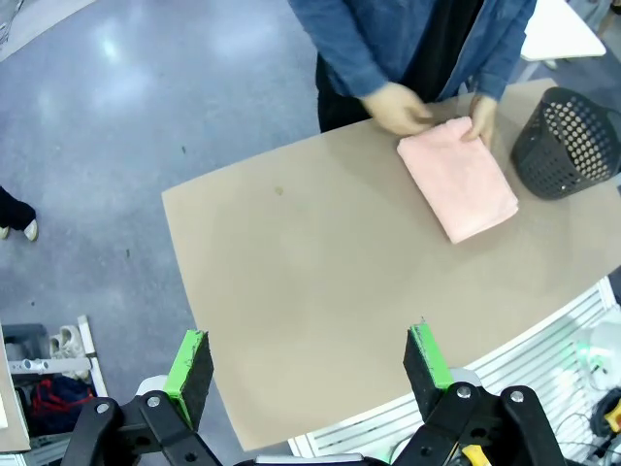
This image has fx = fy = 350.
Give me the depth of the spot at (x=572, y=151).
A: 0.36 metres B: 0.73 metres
B
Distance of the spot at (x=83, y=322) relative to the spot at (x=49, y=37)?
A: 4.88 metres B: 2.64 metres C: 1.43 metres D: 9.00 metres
B
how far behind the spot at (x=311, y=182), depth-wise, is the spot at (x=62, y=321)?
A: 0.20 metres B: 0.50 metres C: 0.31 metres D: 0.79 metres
D
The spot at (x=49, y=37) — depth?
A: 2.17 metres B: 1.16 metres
A
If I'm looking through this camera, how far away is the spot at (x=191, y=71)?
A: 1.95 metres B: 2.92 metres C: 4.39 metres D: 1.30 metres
A
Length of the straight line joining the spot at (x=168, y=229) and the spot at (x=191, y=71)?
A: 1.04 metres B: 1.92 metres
A
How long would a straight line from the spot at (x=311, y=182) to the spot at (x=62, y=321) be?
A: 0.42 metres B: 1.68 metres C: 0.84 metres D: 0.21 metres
B
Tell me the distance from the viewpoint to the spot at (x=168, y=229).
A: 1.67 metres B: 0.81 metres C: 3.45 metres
A
